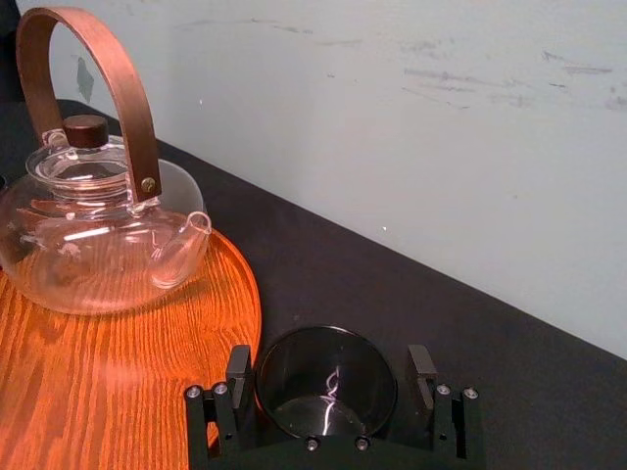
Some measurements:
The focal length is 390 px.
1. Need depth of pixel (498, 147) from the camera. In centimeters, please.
29.5 cm
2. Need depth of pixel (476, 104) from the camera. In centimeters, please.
29.4 cm
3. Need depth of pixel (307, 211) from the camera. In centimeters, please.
44.2 cm
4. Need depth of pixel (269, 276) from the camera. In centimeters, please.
33.3 cm
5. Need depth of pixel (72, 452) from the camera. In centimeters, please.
19.5 cm
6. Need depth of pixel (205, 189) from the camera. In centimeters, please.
47.0 cm
